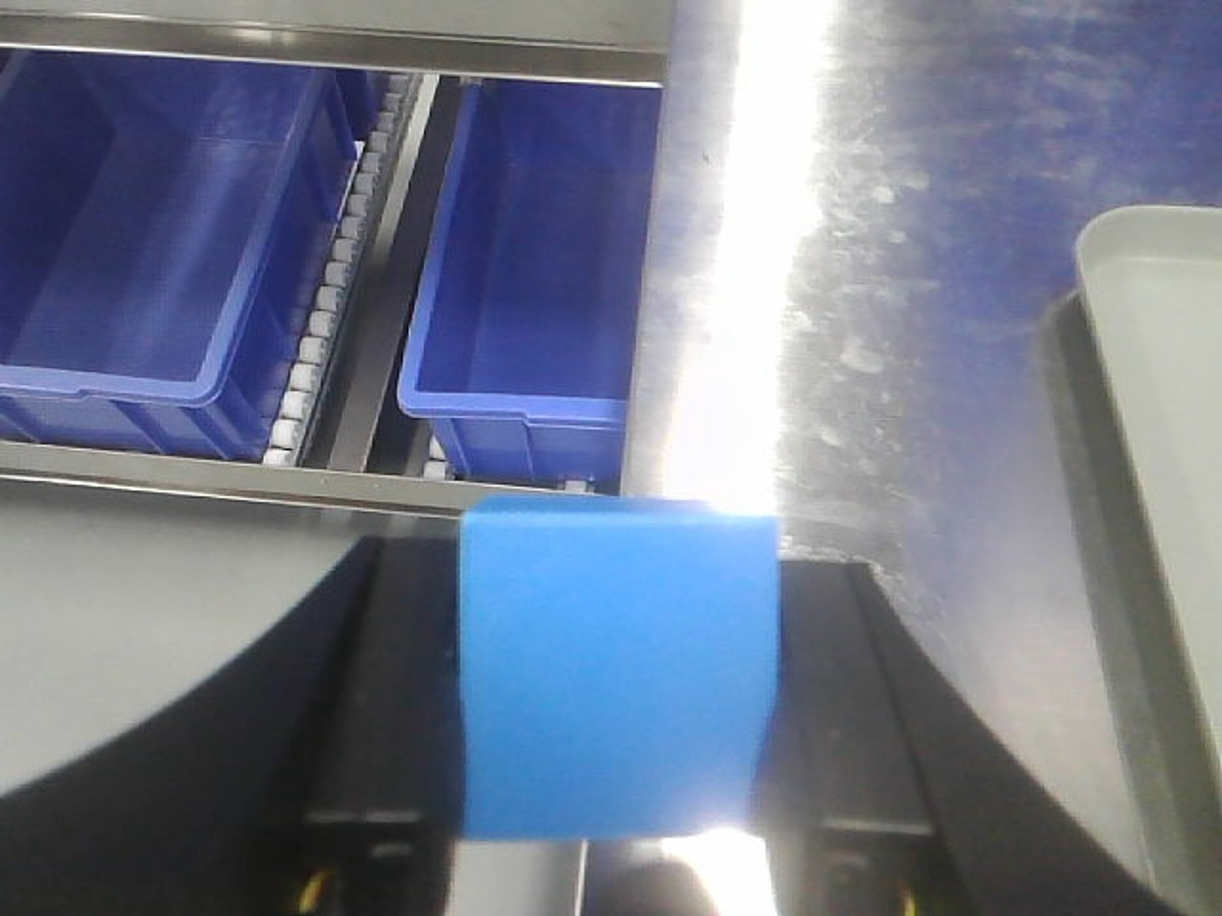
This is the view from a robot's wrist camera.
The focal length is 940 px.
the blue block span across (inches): 1.3
